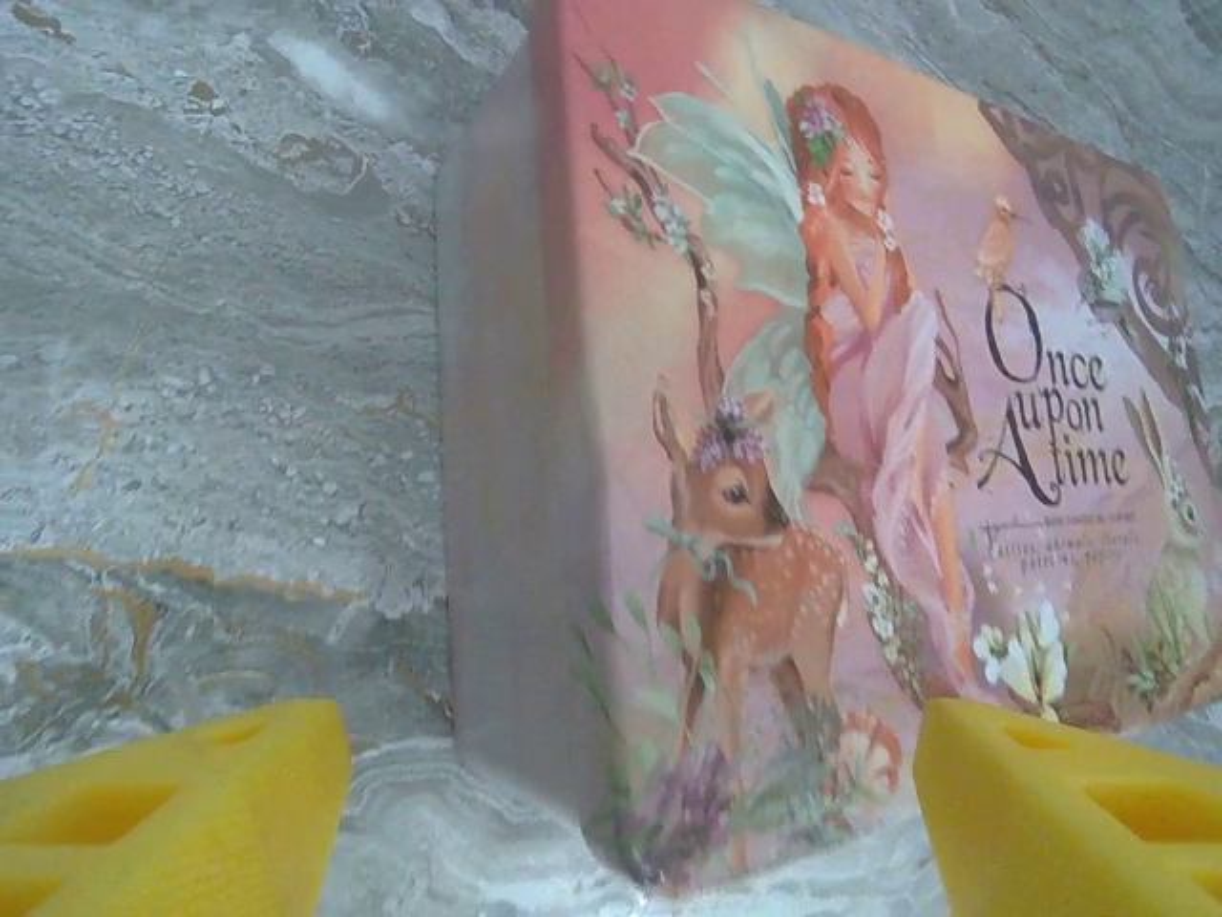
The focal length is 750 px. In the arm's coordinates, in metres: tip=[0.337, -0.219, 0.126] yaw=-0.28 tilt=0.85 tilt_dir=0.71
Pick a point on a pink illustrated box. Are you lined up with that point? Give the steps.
Pink illustrated box: pixel (829, 440)
Where the gripper would land if it went straight down: (394, 687)
Offset right in the picture: about 0.065 m
Offset up in the picture: about 0.053 m
Picture right, in the arm's axes = (cos(yaw), sin(yaw)) = (cos(-0.28), sin(-0.28)) = (0.961, -0.276)
Picture up, in the arm's axes = (-sin(yaw), cos(yaw)) = (0.276, 0.961)
Move = offset right * picture right + offset up * picture up = 0.065 * (0.961, -0.276) + 0.053 * (0.276, 0.961) = (0.077, 0.033) m
Goal = tip + move = (0.337, -0.219) + (0.077, 0.033) = (0.414, -0.186) m
Distance to move = sqrt(0.077^2 + 0.033^2) = 0.084 m
Lined up (within 0.02 m)? 0.084 >= 0.02, so no
